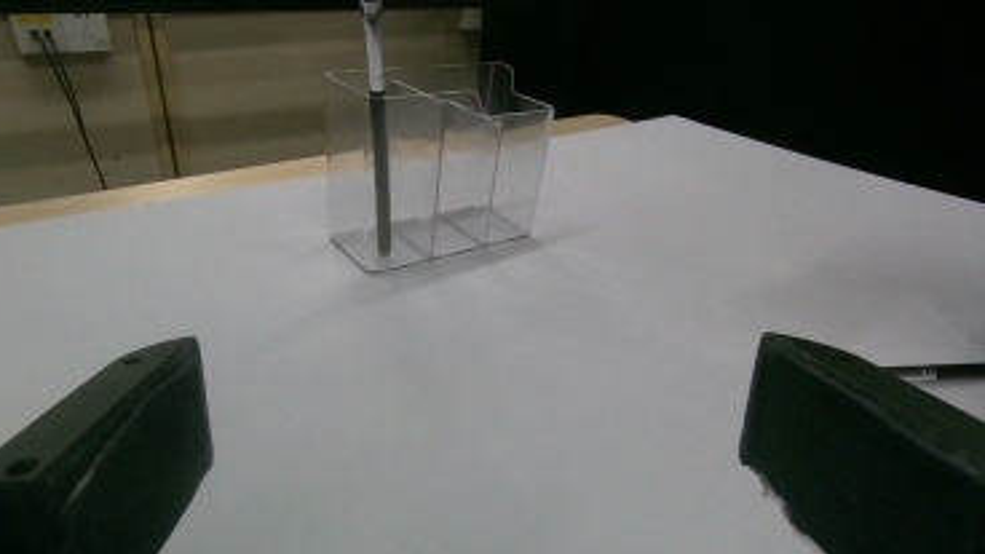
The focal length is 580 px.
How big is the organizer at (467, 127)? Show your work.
True size ≈ 13.1 cm
Edges: (327, 172), (541, 161)
Size in pixels = √((541 − 327)² + (172 − 161)²) = 214 px
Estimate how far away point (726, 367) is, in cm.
28.3
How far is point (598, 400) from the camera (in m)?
0.257
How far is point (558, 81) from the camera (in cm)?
149.8
